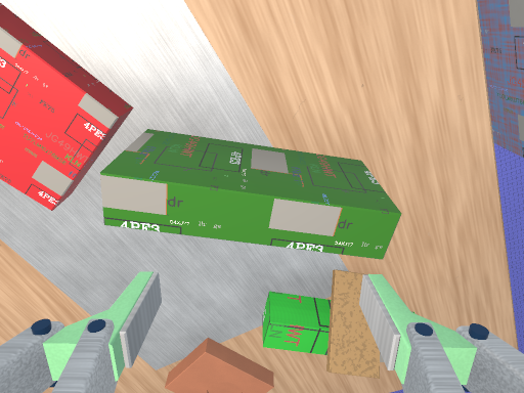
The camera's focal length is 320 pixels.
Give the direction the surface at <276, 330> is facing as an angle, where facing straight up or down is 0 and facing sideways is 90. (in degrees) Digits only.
0
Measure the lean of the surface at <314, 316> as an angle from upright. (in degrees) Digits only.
0
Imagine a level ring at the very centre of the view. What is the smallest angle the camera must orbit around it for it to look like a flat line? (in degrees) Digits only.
62
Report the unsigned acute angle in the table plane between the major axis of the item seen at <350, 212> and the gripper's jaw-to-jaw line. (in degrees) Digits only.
8
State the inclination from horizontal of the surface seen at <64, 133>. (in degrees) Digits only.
0
